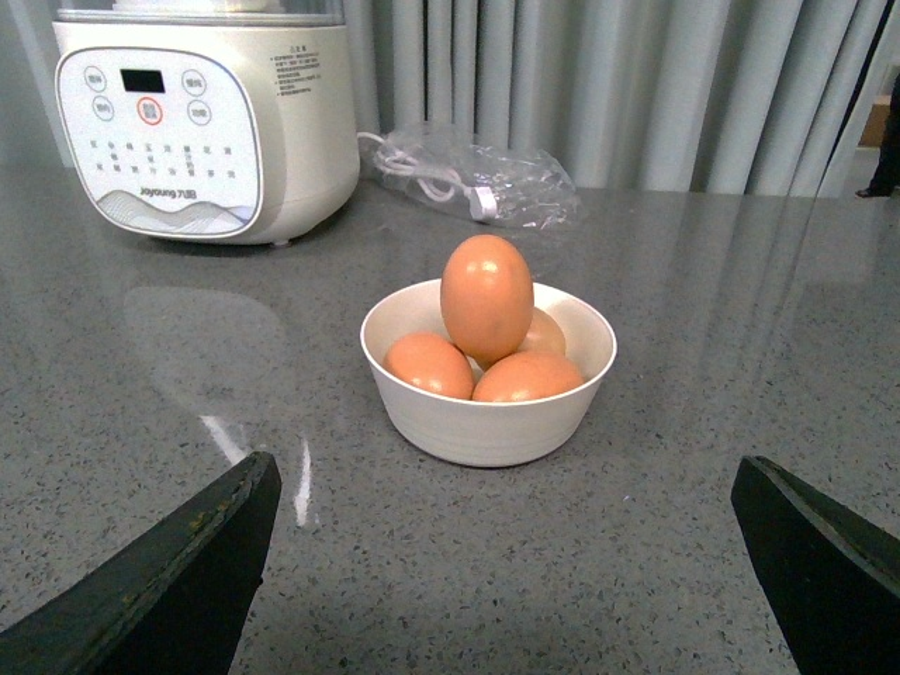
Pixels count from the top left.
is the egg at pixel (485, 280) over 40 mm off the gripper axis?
No.
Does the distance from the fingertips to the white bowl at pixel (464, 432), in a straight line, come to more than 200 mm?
No.
